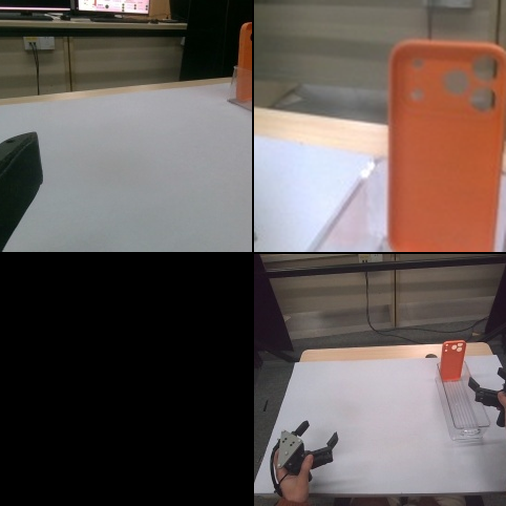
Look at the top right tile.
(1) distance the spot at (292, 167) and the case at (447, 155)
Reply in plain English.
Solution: Around 0.204 meters, point to point.
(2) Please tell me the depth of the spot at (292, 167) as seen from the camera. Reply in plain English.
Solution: Roughly 0.418 meters from the viewpoint.
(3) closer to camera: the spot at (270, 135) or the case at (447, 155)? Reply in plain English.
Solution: The case at (447, 155) is nearer.
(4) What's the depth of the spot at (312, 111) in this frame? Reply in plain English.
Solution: Around 2.133 meters.
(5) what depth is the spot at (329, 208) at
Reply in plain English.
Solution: The depth is 0.355 meters.
